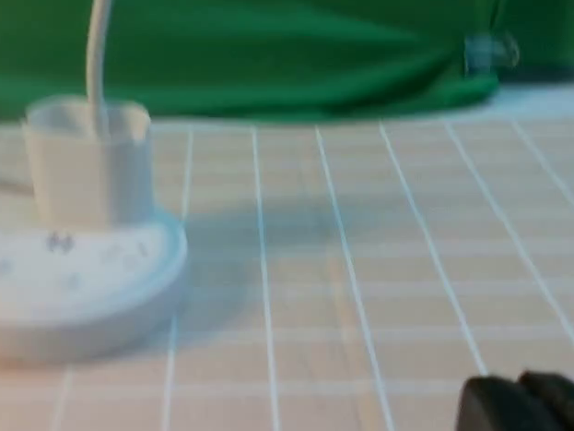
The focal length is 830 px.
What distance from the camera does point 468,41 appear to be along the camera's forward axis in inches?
25.83

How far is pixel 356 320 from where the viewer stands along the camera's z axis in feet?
1.435

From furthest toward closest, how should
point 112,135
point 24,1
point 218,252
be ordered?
point 24,1, point 218,252, point 112,135

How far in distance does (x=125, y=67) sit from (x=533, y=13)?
1.066 ft

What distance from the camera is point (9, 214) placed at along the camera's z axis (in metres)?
0.464

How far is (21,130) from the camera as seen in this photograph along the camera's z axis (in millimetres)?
647

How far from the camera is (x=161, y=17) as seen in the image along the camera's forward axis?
633 mm

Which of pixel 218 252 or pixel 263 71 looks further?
pixel 263 71

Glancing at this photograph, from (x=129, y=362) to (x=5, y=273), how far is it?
0.253 feet

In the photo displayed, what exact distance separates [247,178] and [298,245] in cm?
9.5

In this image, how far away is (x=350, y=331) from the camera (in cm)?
42.9

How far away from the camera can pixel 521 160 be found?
60.6 cm

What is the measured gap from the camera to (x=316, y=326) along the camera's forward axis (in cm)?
43.3

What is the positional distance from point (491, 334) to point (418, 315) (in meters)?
0.037

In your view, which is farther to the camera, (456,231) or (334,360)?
(456,231)

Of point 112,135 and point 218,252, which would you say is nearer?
point 112,135

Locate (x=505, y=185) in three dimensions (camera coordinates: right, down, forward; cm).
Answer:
(14.4, -2.0, 57.1)

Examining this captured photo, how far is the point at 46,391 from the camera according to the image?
38.4 centimetres

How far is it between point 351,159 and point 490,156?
9.7 cm

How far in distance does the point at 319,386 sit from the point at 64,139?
0.591 feet

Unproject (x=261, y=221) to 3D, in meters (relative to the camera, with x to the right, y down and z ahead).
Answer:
(-0.016, 0.004, 0.527)

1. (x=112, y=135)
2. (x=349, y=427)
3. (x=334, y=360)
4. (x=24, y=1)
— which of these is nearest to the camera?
(x=349, y=427)

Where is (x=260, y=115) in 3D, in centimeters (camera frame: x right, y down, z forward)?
(-2.1, -7.9, 66.5)
